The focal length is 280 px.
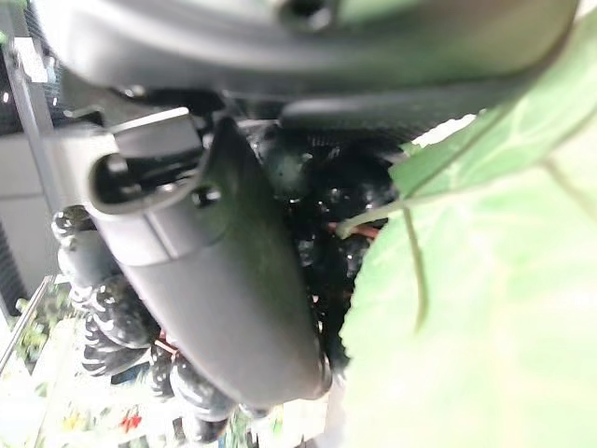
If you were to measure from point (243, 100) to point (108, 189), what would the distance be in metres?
0.03

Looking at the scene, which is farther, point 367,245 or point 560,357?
point 367,245

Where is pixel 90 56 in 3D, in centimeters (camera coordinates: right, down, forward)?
(-3.1, -2.7, 4.2)

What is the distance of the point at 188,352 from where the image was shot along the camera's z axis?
2.78 inches

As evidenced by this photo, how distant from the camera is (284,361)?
0.08 meters

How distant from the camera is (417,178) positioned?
0.204 feet

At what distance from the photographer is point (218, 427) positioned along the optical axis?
10.5 cm

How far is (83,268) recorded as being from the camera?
0.09m

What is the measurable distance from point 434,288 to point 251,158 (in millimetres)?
47

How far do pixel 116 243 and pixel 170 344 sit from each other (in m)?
0.07

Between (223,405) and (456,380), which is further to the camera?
(223,405)

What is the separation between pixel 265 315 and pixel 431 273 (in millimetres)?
38

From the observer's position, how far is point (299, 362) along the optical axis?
0.268 feet

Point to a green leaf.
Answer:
(485, 281)

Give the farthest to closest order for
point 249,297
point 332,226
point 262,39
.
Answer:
point 332,226 → point 249,297 → point 262,39

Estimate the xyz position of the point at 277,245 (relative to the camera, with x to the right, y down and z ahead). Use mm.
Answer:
(-4, 3, 67)

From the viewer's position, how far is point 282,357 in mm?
77

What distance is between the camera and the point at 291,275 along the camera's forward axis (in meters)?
0.07
